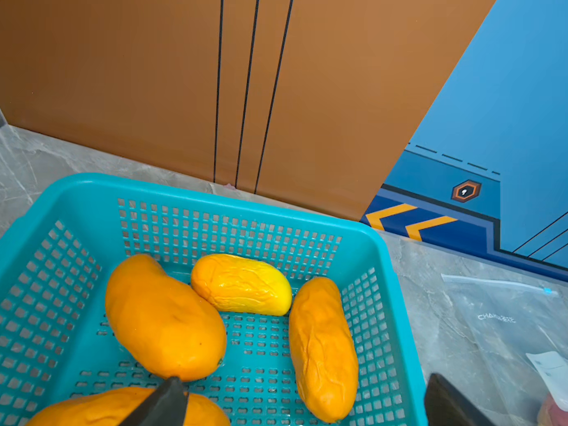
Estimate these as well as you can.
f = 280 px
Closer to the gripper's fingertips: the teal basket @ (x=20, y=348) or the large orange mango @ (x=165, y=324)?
The large orange mango.
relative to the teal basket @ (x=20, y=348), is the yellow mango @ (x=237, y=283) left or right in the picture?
Right.
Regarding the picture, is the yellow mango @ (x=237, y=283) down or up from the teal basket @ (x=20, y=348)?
Up.
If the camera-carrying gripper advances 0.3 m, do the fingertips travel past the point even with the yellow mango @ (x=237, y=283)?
Yes.
